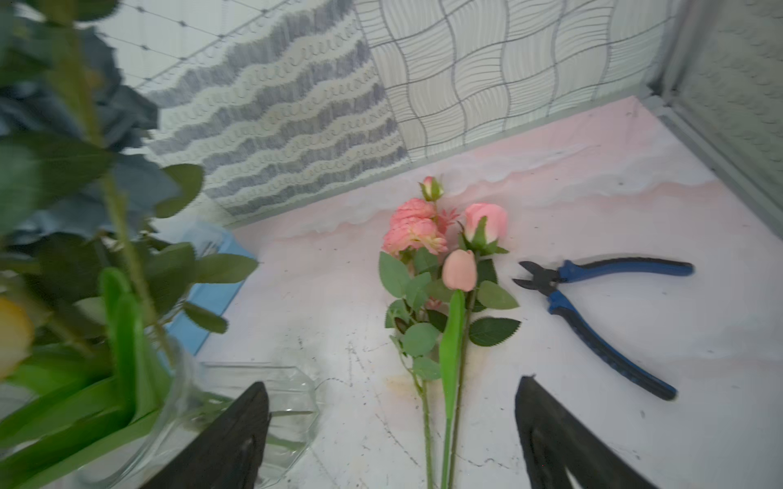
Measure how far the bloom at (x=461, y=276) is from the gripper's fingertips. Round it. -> My estimate: 21 cm.
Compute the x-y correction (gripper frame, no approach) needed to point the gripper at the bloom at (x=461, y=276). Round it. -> It's 7 cm to the right and 7 cm down.
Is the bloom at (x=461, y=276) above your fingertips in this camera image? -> Yes.
